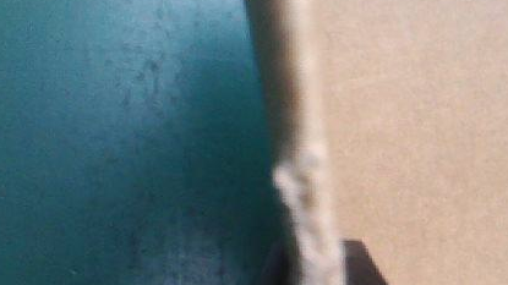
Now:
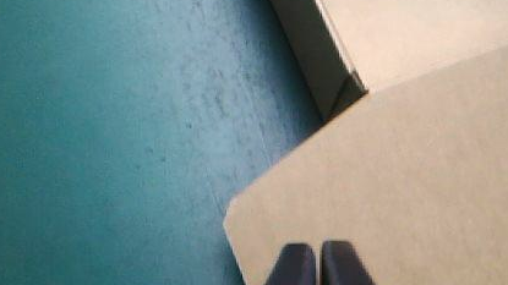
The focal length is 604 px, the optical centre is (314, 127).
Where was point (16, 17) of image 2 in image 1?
out of view
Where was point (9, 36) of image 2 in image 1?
out of view
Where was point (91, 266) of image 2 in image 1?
out of view
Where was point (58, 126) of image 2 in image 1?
out of view
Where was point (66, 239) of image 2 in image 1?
out of view
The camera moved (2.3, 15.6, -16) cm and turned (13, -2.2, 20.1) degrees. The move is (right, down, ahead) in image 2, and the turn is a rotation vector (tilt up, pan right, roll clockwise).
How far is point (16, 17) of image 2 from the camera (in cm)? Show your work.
Match in image 1: out of view, so can't triangulate
Depth by eye ≈ 39.6 cm
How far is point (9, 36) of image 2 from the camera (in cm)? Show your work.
Match in image 1: out of view, so can't triangulate
Depth by eye ≈ 39.2 cm
